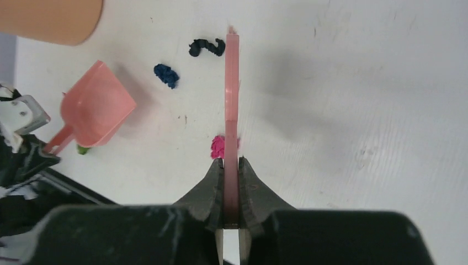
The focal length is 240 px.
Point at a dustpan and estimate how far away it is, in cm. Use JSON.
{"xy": [98, 105], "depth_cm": 47.3}
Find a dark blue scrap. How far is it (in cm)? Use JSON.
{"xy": [168, 75], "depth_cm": 44.9}
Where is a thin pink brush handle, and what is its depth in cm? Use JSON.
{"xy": [231, 132], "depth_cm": 12.9}
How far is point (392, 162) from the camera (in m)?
0.32
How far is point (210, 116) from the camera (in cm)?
43.1
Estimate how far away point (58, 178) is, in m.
0.62
